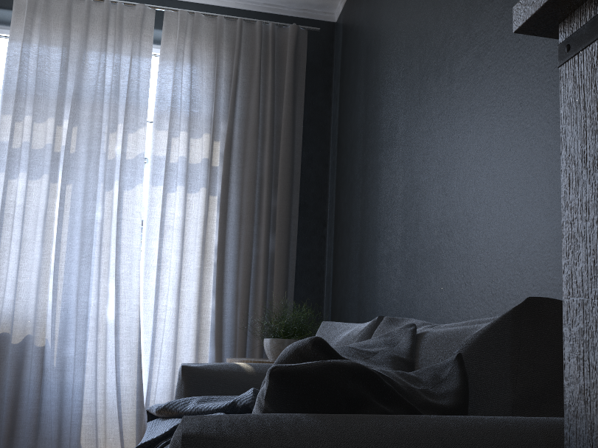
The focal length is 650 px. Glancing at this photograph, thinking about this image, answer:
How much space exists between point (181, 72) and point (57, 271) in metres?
1.43

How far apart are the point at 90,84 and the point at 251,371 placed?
2.25m

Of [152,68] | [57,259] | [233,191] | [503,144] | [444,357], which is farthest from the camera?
[152,68]

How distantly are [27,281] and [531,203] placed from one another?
9.98ft

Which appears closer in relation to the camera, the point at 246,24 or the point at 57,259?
the point at 57,259

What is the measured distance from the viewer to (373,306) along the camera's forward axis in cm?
316

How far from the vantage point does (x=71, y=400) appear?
375 cm

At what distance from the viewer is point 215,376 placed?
2.78m

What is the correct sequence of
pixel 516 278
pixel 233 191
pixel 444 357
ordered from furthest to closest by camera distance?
pixel 233 191 > pixel 516 278 > pixel 444 357

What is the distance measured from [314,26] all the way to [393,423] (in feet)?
13.4

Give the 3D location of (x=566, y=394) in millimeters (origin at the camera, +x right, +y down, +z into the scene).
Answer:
(325, 207, 775)

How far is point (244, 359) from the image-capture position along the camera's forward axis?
3293mm

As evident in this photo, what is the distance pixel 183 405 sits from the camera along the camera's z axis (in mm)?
2386

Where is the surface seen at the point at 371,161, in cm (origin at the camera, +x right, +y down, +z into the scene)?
(38, -33, 340)

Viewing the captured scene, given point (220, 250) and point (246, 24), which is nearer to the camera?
point (220, 250)

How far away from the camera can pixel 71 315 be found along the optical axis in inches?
151

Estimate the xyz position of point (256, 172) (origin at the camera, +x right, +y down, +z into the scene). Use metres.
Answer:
(-0.27, -0.33, 4.14)

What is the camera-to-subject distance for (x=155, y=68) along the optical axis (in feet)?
15.1

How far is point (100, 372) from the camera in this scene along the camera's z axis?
12.3 ft

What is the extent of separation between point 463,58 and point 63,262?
8.59ft

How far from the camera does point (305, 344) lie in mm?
1197

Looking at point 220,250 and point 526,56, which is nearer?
point 526,56

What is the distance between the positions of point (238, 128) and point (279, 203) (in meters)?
0.55
